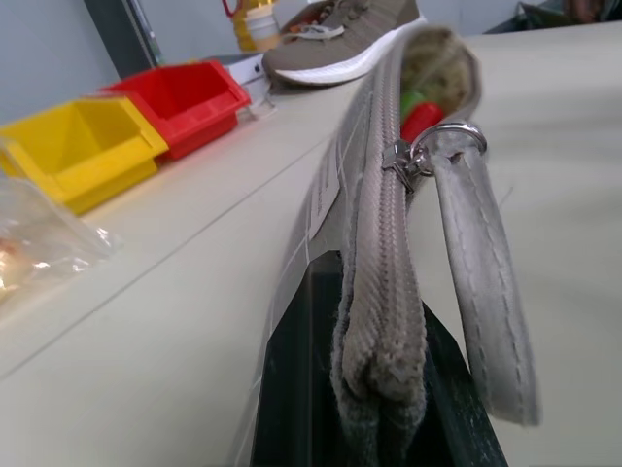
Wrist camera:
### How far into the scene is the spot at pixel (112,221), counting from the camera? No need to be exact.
~35cm

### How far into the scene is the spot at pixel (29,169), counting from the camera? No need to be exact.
~33cm

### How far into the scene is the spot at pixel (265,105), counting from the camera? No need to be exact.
~51cm

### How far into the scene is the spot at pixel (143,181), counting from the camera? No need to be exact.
~41cm

